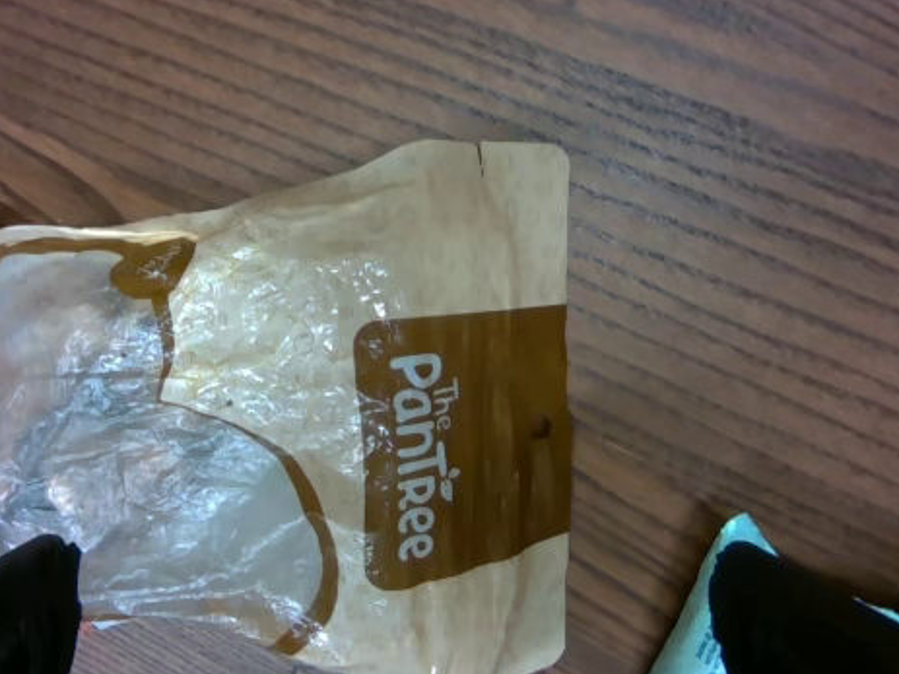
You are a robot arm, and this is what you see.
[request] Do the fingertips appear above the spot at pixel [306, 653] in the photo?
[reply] Yes.
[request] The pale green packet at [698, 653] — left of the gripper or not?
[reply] No.
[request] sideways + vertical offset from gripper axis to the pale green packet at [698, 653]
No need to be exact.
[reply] In the tool frame, pointing the fingers straight at the pale green packet at [698, 653] calls for a shift of 3 in right and 3 in down.
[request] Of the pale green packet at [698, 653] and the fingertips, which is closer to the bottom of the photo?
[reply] The pale green packet at [698, 653] is closer to the bottom edge than the fingertips.
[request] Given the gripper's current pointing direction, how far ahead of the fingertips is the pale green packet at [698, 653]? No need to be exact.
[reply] Only counting the approach direction, the pale green packet at [698, 653] is forward of the fingertip plane by 2 in.
